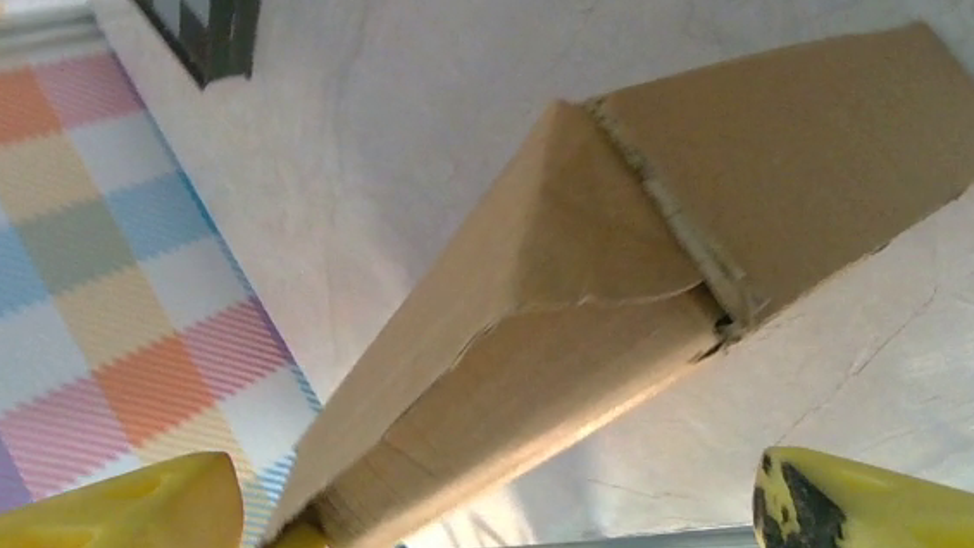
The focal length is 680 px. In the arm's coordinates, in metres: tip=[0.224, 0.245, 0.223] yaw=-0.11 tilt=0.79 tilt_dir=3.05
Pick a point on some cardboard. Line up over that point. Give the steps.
Cardboard: pixel (661, 214)
Where the gripper would land: (675, 339)
Gap right in the image ≈ -0.008 m
Gap up in the image ≈ 0.020 m
Image right, in the arm's axes = (cos(yaw), sin(yaw)) = (cos(-0.11), sin(-0.11)) = (0.994, -0.110)
Image up, in the arm's axes = (-sin(yaw), cos(yaw)) = (0.110, 0.994)
Move = gap right × image right + gap up × image up = -0.008 × (0.994, -0.110) + 0.020 × (0.110, 0.994) = (-0.006, 0.021) m
New position = tip + move = (0.224, 0.245) + (-0.006, 0.021) = (0.218, 0.266) m
Distance to move = √((-0.006)² + 0.021²) = 0.022 m
Lined up before the move (within 0.02 m)? 0.022 ≥ 0.02, so no
